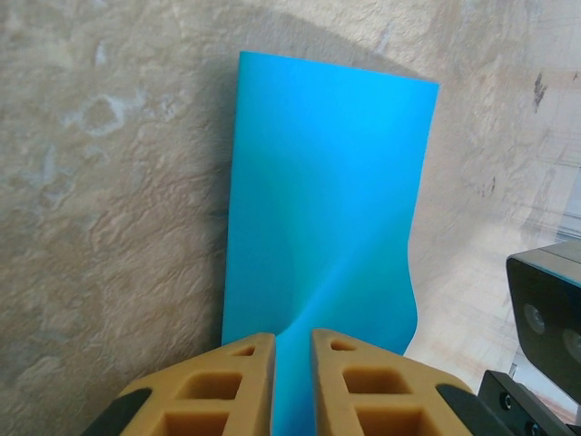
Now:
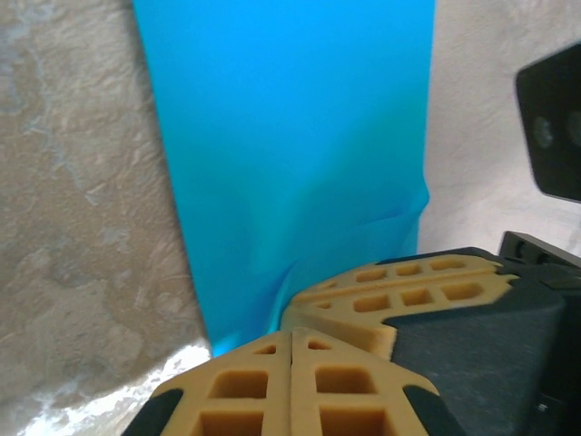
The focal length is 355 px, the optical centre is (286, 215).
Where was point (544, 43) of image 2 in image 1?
[494, 154]
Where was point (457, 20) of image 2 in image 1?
[433, 156]
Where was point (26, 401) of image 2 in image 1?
out of view
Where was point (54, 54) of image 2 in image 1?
[113, 278]
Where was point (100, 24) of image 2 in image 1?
[154, 243]
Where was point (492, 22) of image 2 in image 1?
[458, 150]
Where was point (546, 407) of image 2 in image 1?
out of view
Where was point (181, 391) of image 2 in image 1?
on the gripper
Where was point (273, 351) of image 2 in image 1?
on the gripper
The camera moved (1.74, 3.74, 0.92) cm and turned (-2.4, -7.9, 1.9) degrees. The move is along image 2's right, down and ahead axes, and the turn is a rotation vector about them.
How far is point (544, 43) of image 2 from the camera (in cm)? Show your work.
Same point in image 1: (494, 154)
Lens distortion: small
Corrected for the turn = (494, 154) rotated by (2.4, 7.9, -1.9) degrees = (566, 123)
Disparity in y = 123 - 43 = 80 px
Pixels from centre = 123 - 215 = -92 px
Depth = (focal length * move down - pixels from centre * move ahead) / disparity = (355 * 3.74 - (-92) * 0.92) / 80 = (1327.7 - (-84.64)) / 80 = 1412.34 / 80 = 17.7 cm
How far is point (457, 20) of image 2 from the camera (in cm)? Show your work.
Same point in image 1: (433, 156)
Lens distortion: small
Corrected for the turn = (433, 156) rotated by (2.4, 7.9, -1.9) degrees = (493, 130)
Disparity in y = 130 - 20 = 110 px
Pixels from centre = 130 - 215 = -85 px
Depth = (focal length * move down - pixels from centre * move ahead) / disparity = (355 * 3.74 - (-85) * 0.92) / 110 = (1327.7 - (-78.2)) / 110 = 1405.9 / 110 = 12.8 cm
